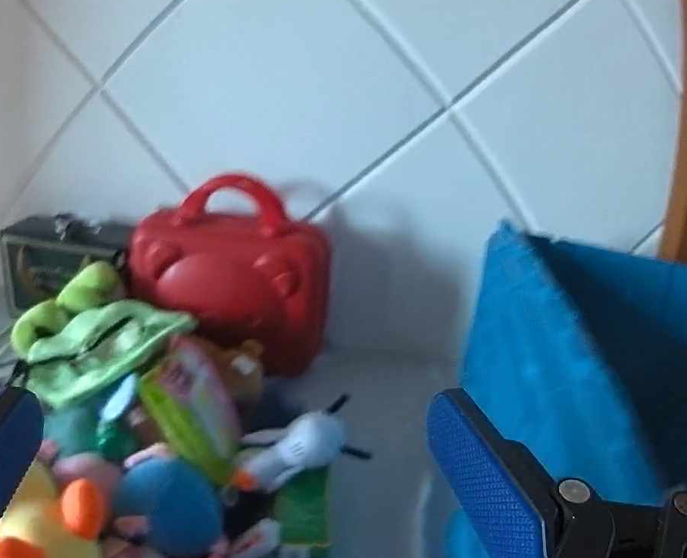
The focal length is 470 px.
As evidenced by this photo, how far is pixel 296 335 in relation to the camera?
0.653 meters

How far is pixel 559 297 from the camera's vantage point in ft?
1.075

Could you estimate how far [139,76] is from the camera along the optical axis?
0.674 metres

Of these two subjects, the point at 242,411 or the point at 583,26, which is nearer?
the point at 242,411

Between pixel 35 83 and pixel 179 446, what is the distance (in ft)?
2.362

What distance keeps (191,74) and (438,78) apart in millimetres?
395

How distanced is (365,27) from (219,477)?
0.643m

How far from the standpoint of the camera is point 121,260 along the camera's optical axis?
64.5 cm

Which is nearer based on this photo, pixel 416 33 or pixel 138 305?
pixel 138 305

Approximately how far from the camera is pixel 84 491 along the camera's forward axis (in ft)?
0.914

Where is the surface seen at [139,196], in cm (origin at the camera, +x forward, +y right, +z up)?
(74.8, -35.1, 14.4)

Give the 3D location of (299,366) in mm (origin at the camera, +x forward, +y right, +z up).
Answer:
(679, -62, -128)

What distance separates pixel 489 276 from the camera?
516 millimetres

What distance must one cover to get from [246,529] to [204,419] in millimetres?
118

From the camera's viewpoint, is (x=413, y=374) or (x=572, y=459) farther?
(x=413, y=374)

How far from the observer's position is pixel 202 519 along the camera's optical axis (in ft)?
1.202

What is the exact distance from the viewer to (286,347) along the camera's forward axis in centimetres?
65.4

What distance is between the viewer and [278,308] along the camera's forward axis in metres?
0.630

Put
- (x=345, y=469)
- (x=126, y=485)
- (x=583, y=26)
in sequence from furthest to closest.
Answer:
(x=583, y=26) → (x=345, y=469) → (x=126, y=485)

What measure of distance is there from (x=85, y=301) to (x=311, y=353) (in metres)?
0.335

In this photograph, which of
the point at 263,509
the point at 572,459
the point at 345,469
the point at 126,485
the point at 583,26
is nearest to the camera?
the point at 572,459

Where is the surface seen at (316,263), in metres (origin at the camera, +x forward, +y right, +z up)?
(0.634, -0.037, 0.021)

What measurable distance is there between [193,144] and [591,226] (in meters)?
0.700
